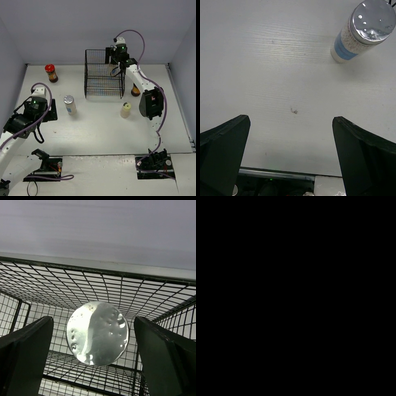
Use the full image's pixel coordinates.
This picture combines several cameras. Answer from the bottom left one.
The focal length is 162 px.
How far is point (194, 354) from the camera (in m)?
0.060
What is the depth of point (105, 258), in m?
0.346
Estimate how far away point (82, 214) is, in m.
0.240
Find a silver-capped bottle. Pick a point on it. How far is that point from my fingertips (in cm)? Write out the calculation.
Where the fingertips would meet: at (92, 319), depth: about 14.9 cm
Silver-capped bottle: at (97, 332), depth: about 13.9 cm
Forward = object depth - fingertip depth = 13.9 - 14.9 = -1.0 cm
Right of the fingertips: about 0.4 cm
Down from the fingertips: about 1.0 cm
Total distance = sqrt(forward^2 + right^2 + down^2) = sqrt((-1.0)^2 + 0.4^2 + 1.0^2) = 1.5 cm
